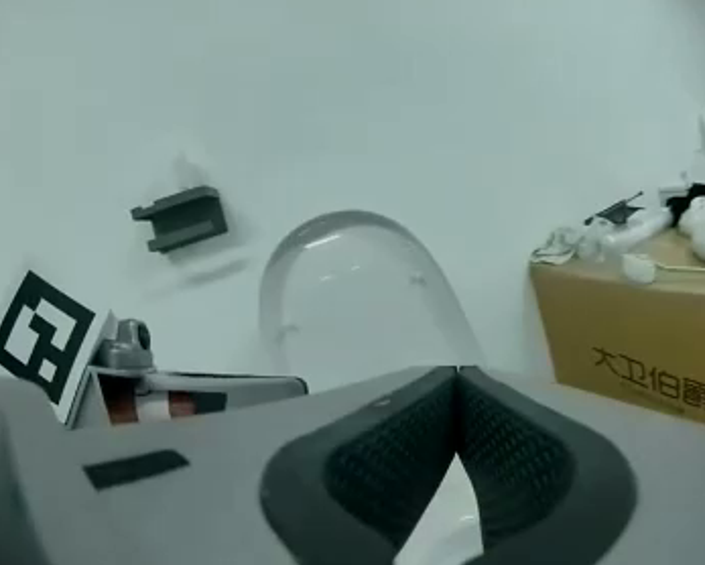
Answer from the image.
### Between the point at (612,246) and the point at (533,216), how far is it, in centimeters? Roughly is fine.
Roughly 26 centimeters.

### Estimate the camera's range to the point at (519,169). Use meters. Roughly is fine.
That's 0.76 meters.

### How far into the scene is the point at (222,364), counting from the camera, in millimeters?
Looks like 764 millimeters.

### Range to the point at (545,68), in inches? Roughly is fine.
About 28 inches from the camera.

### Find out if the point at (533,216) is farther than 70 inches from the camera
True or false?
false

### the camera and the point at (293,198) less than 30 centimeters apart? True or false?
false

